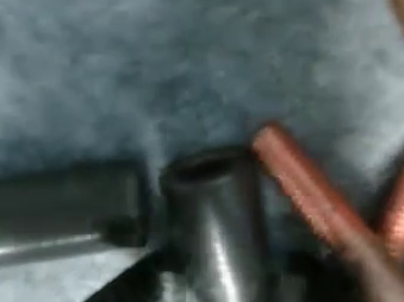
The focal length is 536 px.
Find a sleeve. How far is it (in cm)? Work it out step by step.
Location: (214, 230)
Edges: (181, 246), (266, 235)
Apparent span = √((266 − 181)² + (246 − 235)²) = 86 px
Actual span ≈ 1.6 cm
Depth = focal length × actual span ÷ apparent span = 536 × 1.6 ÷ 86 = 10.0 cm
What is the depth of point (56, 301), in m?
0.118
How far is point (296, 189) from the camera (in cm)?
10.0
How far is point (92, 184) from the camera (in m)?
0.100
